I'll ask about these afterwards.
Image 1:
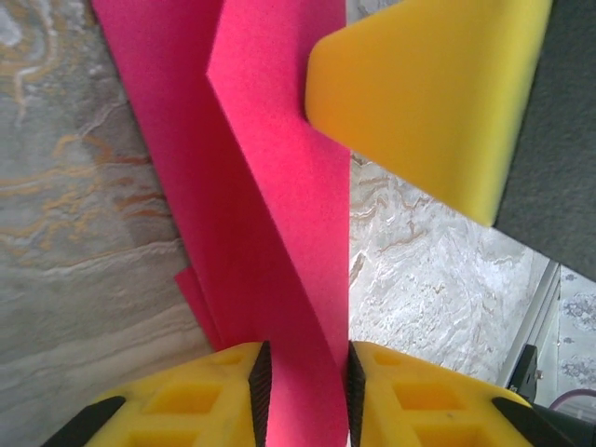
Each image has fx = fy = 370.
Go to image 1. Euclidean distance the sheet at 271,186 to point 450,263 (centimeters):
17.6
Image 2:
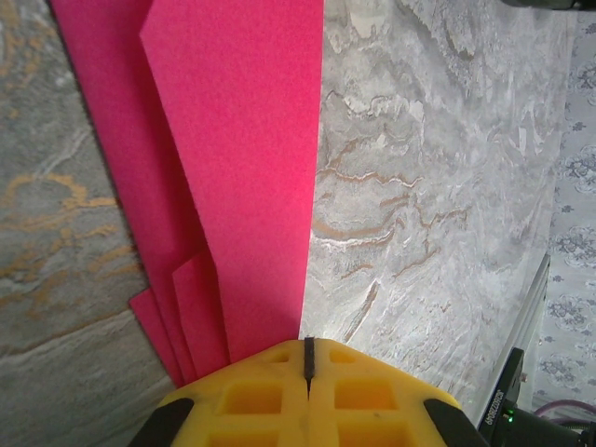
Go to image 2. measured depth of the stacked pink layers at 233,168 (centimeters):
6.6
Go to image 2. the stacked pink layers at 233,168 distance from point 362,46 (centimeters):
6.1
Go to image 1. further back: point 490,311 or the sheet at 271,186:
point 490,311
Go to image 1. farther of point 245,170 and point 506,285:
point 506,285
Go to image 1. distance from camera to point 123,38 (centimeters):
6.7
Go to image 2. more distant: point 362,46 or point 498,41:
point 498,41
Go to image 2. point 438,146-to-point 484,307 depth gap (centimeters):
11.1
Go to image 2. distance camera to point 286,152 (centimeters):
7.5
